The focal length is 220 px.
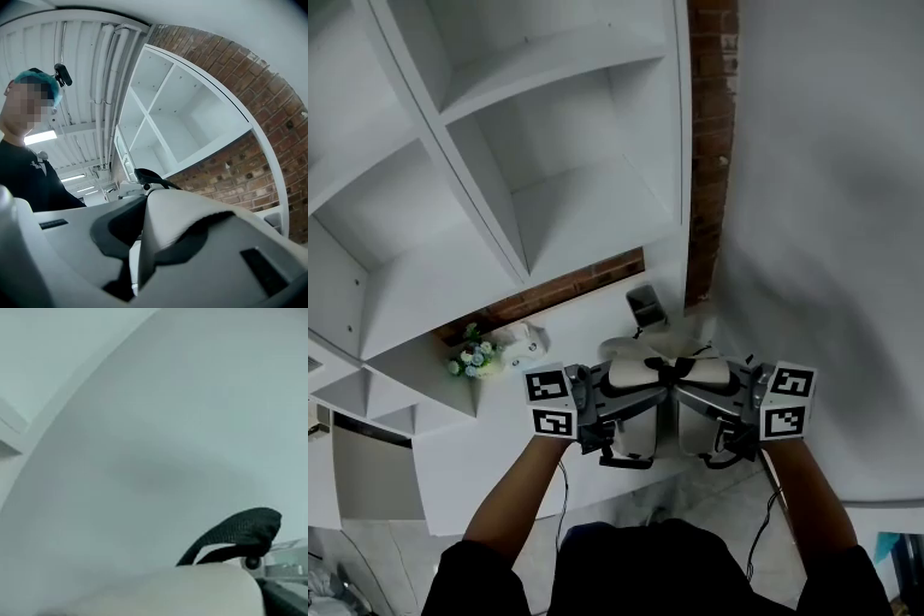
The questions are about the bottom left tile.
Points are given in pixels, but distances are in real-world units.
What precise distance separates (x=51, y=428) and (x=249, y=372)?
0.625 meters

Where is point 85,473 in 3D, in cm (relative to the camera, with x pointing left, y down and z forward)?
(17.2, 2.8, 59.2)

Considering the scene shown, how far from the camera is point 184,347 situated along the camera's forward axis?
70.0 centimetres

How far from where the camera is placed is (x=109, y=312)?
29.9 cm

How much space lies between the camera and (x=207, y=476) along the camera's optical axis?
576 millimetres

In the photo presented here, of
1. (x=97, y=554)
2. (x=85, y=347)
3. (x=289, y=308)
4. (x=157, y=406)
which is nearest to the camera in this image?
(x=85, y=347)

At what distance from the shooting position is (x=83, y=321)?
0.965 ft

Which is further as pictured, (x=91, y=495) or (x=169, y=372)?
(x=169, y=372)

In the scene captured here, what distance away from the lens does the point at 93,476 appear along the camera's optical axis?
23.20 inches

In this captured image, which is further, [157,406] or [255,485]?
[157,406]

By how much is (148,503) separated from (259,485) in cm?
30.8

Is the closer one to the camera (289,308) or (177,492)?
(177,492)

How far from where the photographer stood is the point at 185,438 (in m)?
0.608

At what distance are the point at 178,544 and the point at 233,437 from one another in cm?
33.5

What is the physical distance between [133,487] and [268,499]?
0.366m

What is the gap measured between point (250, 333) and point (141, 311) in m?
0.631

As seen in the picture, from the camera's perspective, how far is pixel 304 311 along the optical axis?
0.798 metres

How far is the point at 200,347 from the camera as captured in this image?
27.59 inches

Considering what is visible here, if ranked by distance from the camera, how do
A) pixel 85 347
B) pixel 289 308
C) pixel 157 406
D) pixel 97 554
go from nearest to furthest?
1. pixel 85 347
2. pixel 97 554
3. pixel 157 406
4. pixel 289 308

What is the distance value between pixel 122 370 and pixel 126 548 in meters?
0.495

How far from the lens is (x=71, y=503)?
57.2 cm

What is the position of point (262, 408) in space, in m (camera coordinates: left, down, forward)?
(-0.331, -0.180, 0.631)

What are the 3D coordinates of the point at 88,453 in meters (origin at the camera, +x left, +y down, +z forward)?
(0.168, -0.023, 0.606)
